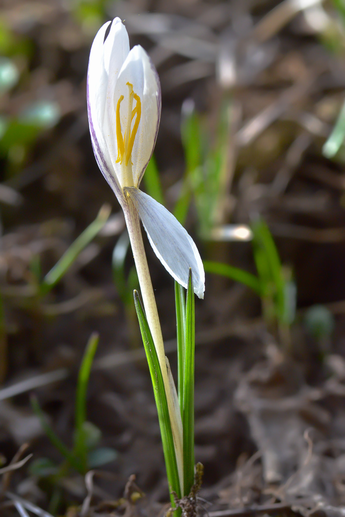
Tell me how far into the scene the grass blade seen at <188, 392> sits, measured from the camera. Answer in a sentence.
Answer:
Seen from the camera, the grass blade seen at <188, 392> lies at a depth of 0.126 metres.
Could you estimate how far the point at <136, 125> is from the camera? Answer in a sentence.
Answer:
Along the camera's viewing axis, the point at <136, 125> is 0.119 metres out.
Is the point at <149, 79> less than 0.2 metres from the camera? Write 1 for yes and 0 for no.
Answer:
1
The point at <106, 129> — depth? Answer in a sentence.
Answer:
In this image, the depth of the point at <106, 129> is roughly 0.117 metres.
